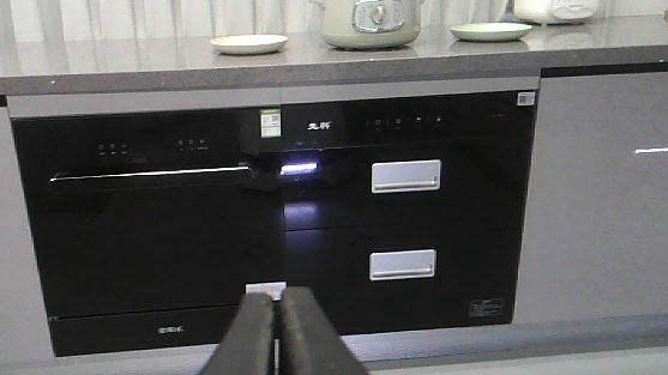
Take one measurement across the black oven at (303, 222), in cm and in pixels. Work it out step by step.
Physical size ≈ 116.9 cm
Opposite edges: (34, 237), (523, 210)
Size in pixels = √((523 − 34)² + (237 − 210)²) = 490 px
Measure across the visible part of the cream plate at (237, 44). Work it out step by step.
Physical size ≈ 17.9 cm
Opposite edges: (211, 44), (284, 44)
Size in pixels = 284 − 211 = 73 px
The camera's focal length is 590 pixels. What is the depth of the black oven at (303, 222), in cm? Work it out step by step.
Depth = focal length × physical size / size in pixels = 590 × 116.9 / 490 = 140.8 cm
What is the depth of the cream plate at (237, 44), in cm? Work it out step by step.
Depth = focal length × physical size / size in pixels = 590 × 17.9 / 73 = 144.7 cm
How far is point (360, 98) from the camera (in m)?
1.34
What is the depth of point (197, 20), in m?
1.93
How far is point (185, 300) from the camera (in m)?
1.48
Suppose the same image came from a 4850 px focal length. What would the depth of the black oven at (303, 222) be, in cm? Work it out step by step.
Depth = focal length × physical size / size in pixels = 4850 × 116.9 / 490 = 1157.1 cm
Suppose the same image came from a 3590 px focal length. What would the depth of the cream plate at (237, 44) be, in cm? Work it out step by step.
Depth = focal length × physical size / size in pixels = 3590 × 17.9 / 73 = 880.3 cm
